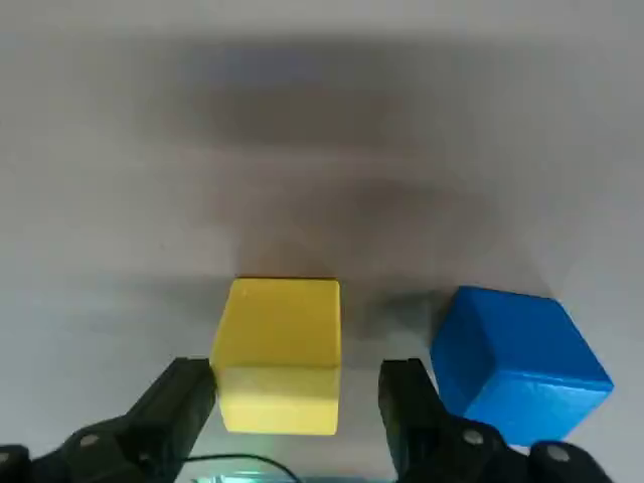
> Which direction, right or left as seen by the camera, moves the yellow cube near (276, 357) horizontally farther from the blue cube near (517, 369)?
left
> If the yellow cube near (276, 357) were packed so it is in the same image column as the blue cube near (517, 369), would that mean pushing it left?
no
